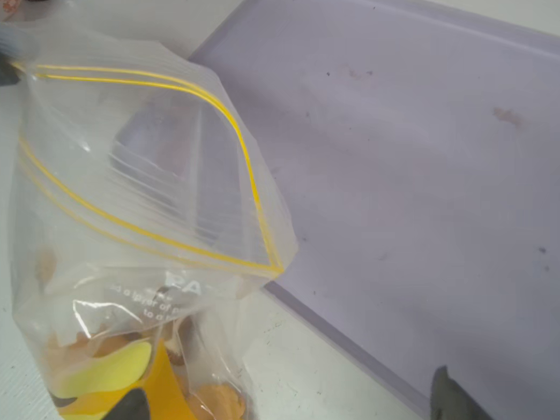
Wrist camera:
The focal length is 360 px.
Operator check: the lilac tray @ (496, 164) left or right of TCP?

To reach the lilac tray @ (496, 164), the hand has to go right.

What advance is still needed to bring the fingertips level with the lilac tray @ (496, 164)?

The fingertips would draw level with the lilac tray @ (496, 164) after a forward move of 6.9 in.

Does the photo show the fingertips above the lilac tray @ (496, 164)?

No.

